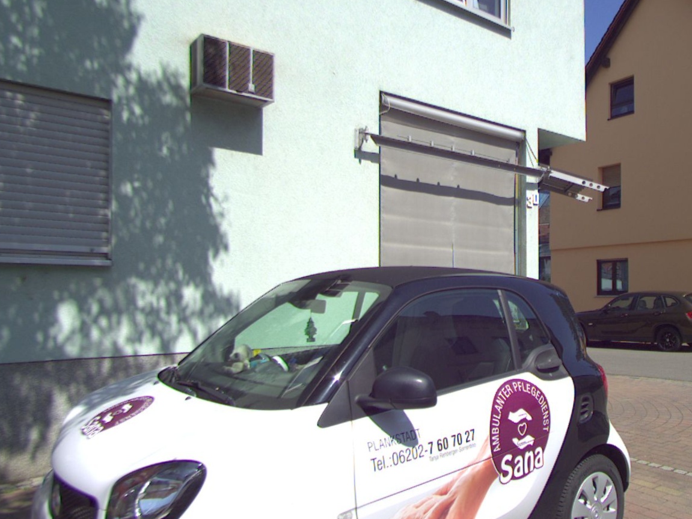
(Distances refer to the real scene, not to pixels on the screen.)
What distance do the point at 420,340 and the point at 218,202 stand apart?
2786mm

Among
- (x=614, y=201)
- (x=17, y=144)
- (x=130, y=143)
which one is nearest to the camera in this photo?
(x=17, y=144)

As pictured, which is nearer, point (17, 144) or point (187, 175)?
point (17, 144)

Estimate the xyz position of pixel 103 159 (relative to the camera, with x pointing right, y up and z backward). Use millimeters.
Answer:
(-1925, 769, -5172)

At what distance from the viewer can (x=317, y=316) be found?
2930mm

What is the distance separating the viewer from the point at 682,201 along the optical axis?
56.4 feet

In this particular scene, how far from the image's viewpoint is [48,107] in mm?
5008

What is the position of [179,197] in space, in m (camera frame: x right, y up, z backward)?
(-1.42, 0.51, -5.47)

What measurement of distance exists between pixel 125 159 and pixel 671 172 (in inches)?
680

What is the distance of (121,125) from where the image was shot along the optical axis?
5.25 m

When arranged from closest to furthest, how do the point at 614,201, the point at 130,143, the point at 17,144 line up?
the point at 17,144
the point at 130,143
the point at 614,201

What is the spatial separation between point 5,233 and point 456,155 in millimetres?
4521

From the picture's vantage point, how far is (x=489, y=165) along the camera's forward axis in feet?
25.2

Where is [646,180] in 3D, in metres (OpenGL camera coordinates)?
(9.73, 2.50, -18.37)

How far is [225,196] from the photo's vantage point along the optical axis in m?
5.68

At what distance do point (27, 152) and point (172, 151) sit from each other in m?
1.05

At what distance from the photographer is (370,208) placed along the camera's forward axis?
6522 mm

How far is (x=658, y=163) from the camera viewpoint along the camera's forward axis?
1799 cm

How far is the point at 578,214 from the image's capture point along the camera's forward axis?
68.1ft

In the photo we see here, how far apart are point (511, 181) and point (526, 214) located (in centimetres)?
48

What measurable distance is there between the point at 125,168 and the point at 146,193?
0.25m

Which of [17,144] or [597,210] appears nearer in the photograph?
[17,144]

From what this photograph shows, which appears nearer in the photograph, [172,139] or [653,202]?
[172,139]
